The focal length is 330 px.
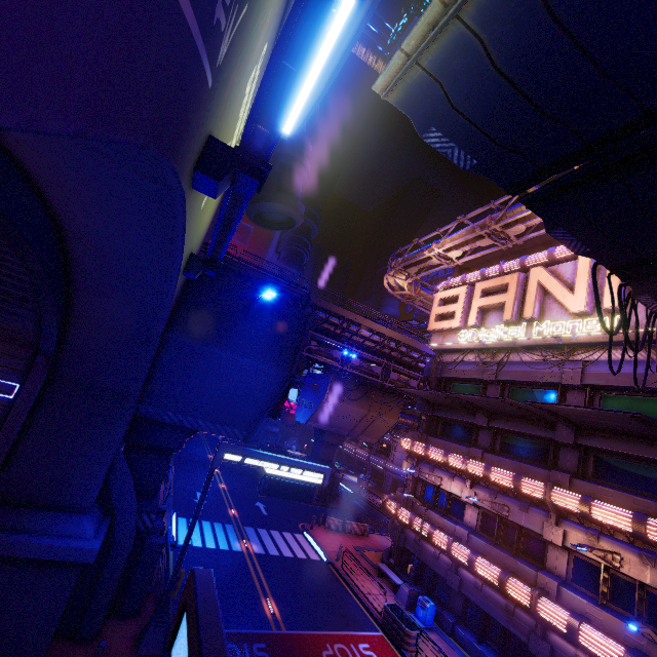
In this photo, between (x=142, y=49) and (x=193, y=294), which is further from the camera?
(x=193, y=294)

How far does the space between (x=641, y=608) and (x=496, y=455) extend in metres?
7.97

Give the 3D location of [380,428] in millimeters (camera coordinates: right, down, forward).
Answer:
(6253, 12073, 39625)

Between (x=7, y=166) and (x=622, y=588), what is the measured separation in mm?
23157

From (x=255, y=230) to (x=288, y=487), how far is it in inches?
2773

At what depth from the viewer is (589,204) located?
289 inches

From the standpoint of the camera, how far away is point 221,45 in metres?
2.96

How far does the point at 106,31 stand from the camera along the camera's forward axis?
3.96 ft

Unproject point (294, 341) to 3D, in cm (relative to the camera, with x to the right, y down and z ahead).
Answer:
(-142, 53, 1356)

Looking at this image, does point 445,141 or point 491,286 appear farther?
point 491,286

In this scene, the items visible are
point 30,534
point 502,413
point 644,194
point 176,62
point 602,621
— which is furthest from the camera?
point 502,413

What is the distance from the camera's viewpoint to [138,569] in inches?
516

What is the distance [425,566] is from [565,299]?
18.9 metres

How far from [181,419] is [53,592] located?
245 inches

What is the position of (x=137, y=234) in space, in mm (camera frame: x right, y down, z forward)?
(-3829, -1879, 6570)

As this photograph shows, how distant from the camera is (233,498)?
98.1 feet

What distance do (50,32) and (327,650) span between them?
805 inches

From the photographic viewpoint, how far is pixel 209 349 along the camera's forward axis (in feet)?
40.0

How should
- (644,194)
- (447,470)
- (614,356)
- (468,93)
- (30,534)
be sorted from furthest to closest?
(447,470) → (614,356) → (30,534) → (644,194) → (468,93)

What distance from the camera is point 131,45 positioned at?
1.43m

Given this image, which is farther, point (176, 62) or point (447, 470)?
point (447, 470)

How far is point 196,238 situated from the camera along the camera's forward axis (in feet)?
28.6

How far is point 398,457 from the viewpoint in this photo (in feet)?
174
